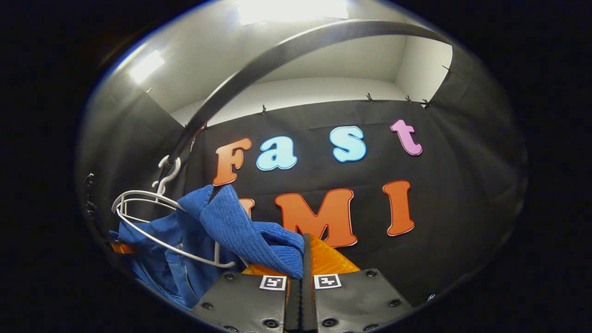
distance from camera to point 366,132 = 80 cm.
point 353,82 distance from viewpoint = 154 cm.
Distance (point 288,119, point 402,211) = 95 cm.
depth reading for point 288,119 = 98 cm.
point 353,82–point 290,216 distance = 195 cm.
